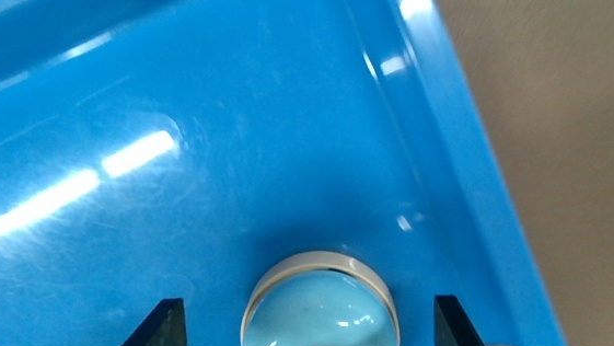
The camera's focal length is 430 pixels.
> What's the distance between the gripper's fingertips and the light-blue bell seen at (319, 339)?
Approximately 2.0 centimetres
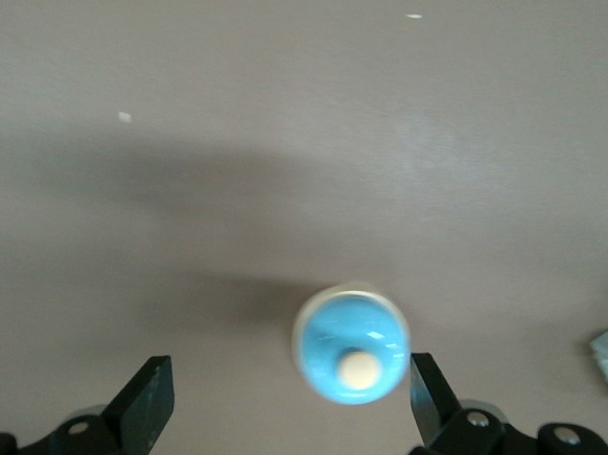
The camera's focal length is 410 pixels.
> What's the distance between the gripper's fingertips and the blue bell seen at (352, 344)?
Approximately 4.8 centimetres
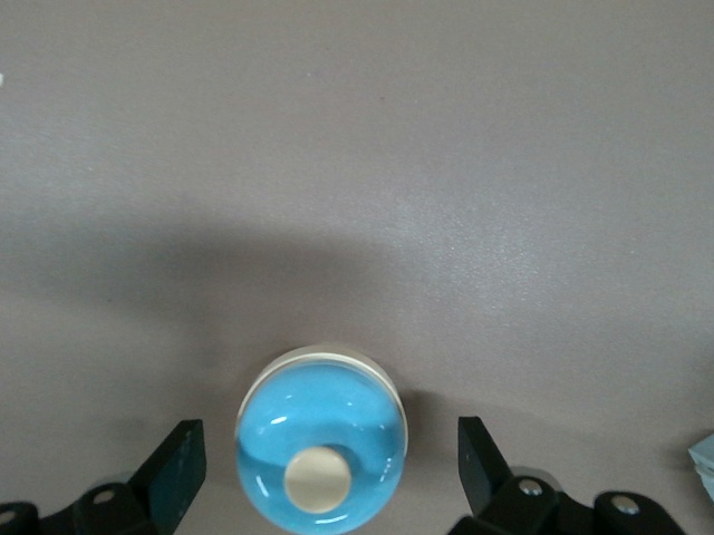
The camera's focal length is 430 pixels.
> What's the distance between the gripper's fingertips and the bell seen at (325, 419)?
Approximately 3.2 centimetres
